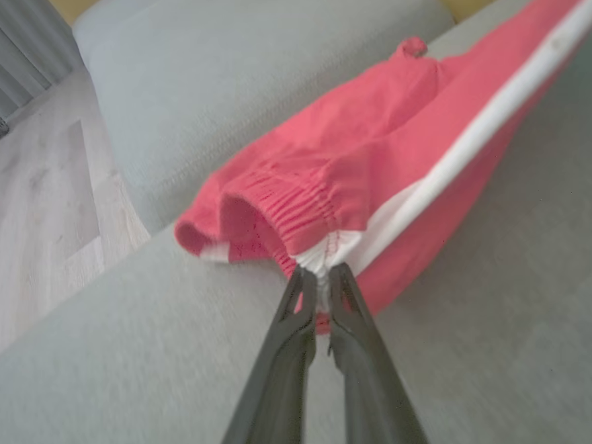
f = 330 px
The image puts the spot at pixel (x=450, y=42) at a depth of 31.3 centimetres.
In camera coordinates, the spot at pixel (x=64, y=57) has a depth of 287.0 centimetres.
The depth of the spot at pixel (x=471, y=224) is 16.3 centimetres.
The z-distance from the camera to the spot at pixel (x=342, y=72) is 45.0 centimetres.
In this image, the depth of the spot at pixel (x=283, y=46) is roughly 48.3 centimetres.
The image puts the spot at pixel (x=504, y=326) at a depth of 12.9 centimetres.
